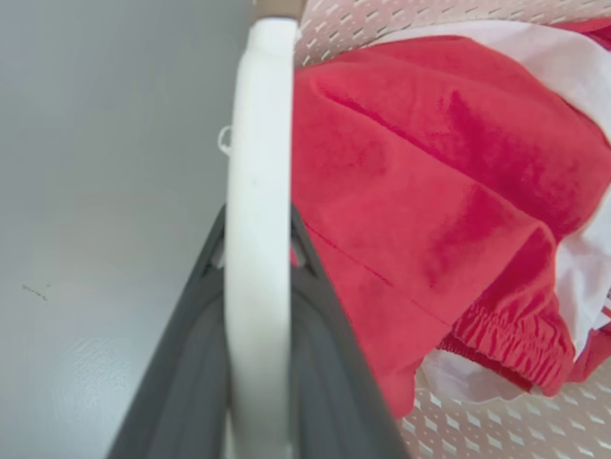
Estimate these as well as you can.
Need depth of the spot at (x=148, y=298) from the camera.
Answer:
29.2 cm
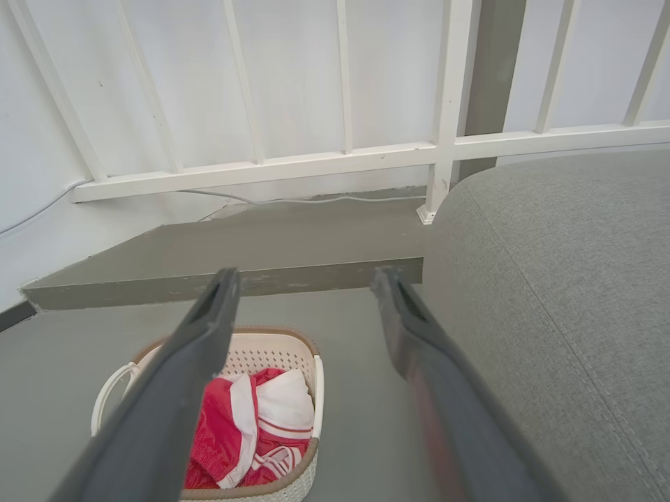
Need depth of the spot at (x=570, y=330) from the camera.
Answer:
25.6 cm
